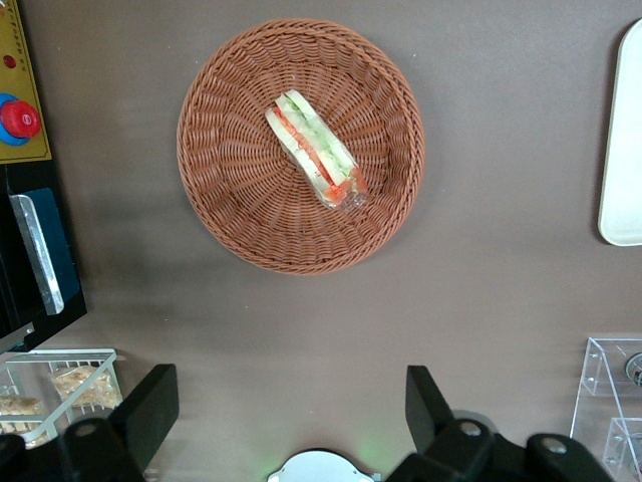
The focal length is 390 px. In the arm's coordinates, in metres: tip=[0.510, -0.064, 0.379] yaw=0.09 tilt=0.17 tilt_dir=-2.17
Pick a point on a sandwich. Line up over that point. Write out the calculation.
Sandwich: at (316, 160)
Where the gripper would land: (342, 206)
Gap right in the image ≈ -0.021 m
Gap up in the image ≈ 0.065 m
Image right, in the arm's axes = (cos(yaw), sin(yaw)) = (cos(0.09), sin(0.09)) = (0.996, 0.090)
Image up, in the arm's axes = (-sin(yaw), cos(yaw)) = (-0.090, 0.996)
Move = gap right × image right + gap up × image up = -0.021 × (0.996, 0.090) + 0.065 × (-0.090, 0.996) = (-0.027, 0.063) m
Goal = tip + move = (0.510, -0.064) + (-0.027, 0.063) = (0.483, -0.001) m
Distance to move = √((-0.027)² + 0.063²) = 0.069 m
Lined up before moving (within 0.02 m)? 0.069 ≥ 0.02, so no
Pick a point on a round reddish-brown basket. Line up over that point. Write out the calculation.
Round reddish-brown basket: at (222, 190)
Where the gripper would land: (342, 206)
Gap right in the image ≈ -0.159 m
Gap up in the image ≈ 0.019 m
Image right, in the arm's axes = (cos(yaw), sin(yaw)) = (cos(0.09), sin(0.09)) = (0.996, 0.090)
Image up, in the arm's axes = (-sin(yaw), cos(yaw)) = (-0.090, 0.996)
Move = gap right × image right + gap up × image up = -0.159 × (0.996, 0.090) + 0.019 × (-0.090, 0.996) = (-0.160, 0.005) m
Goal = tip + move = (0.510, -0.064) + (-0.160, 0.005) = (0.350, -0.059) m
Distance to move = √((-0.160)² + 0.005²) = 0.160 m
Lined up before moving (within 0.02 m)? 0.160 ≥ 0.02, so no
